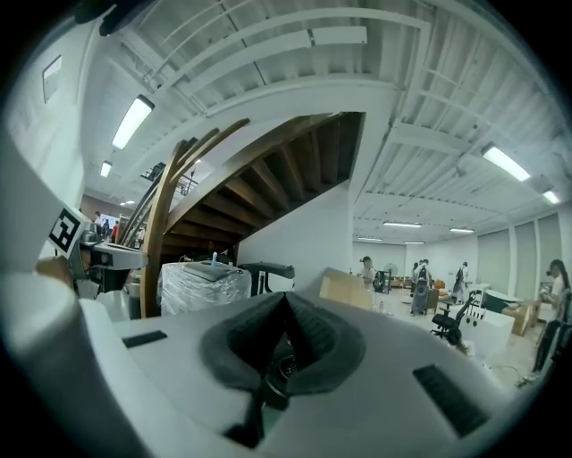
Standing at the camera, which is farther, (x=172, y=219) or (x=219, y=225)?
(x=219, y=225)

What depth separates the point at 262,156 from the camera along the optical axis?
92.1cm

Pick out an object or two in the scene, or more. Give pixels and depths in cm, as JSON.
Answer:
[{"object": "wooden staircase", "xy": [269, 179], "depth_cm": 128.2}]

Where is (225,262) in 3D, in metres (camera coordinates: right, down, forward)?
(-0.845, 0.493, 1.790)

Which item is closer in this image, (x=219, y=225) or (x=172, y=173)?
(x=172, y=173)

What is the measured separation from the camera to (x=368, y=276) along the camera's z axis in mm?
2727

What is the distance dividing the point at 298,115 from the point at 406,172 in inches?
70.80

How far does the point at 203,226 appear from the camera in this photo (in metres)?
1.567

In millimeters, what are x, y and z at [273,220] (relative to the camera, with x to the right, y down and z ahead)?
(-178, -114, 2096)

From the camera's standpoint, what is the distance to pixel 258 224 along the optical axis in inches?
81.11

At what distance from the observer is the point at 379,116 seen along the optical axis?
723 mm

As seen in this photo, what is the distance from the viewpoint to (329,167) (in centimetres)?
154.8

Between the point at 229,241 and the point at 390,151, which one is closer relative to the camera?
the point at 390,151

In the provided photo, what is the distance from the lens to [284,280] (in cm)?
148.1

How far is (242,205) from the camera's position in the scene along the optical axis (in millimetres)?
1555

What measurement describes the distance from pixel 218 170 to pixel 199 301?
0.982 m

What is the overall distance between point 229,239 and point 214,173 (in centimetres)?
128.3

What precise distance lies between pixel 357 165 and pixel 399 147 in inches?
23.51
